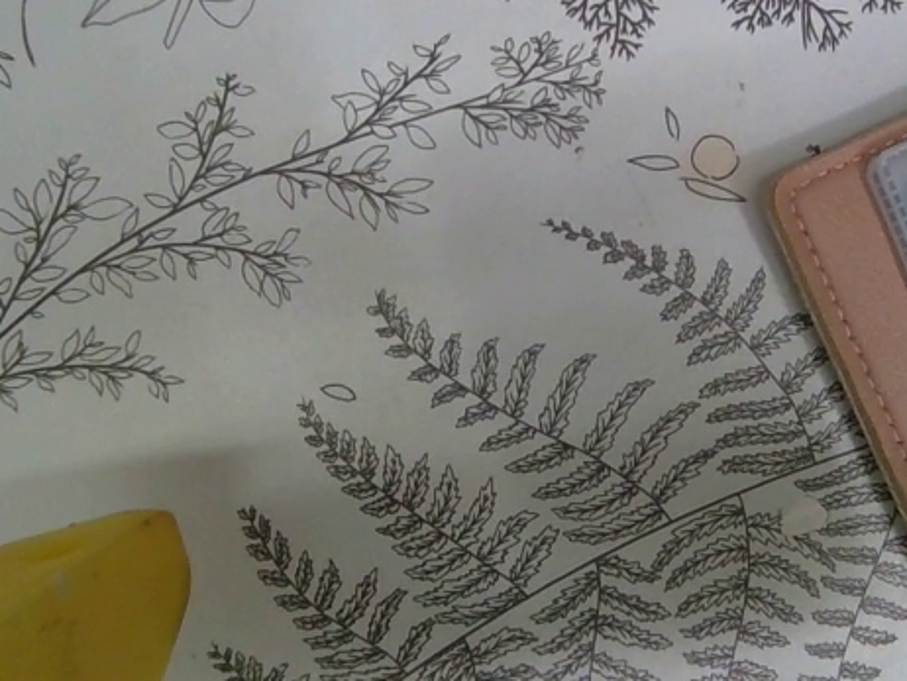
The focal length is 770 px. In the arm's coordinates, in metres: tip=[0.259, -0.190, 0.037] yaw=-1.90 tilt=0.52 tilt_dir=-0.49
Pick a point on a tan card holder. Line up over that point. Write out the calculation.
Tan card holder: at (829, 222)
Going straight down, the gripper lands at: (550, 496)
Error right in the picture: about 0.043 m
Error up in the picture: about 0.042 m
Picture right, in the arm's axes = (cos(yaw), sin(yaw)) = (cos(-1.90), sin(-1.90)) = (-0.323, -0.946)
Picture up, in the arm's axes = (-sin(yaw), cos(yaw)) = (0.946, -0.323)
Move = error right * picture right + error up * picture up = 0.043 * (-0.323, -0.946) + 0.042 * (0.946, -0.323) = (0.026, -0.054) m
Goal = tip + move = (0.259, -0.190) + (0.026, -0.054) = (0.285, -0.244) m
Length of the move = sqrt(0.026^2 + (-0.054)^2) = 0.060 m
Lined up already (within 0.02 m)? 0.060 >= 0.02, so no
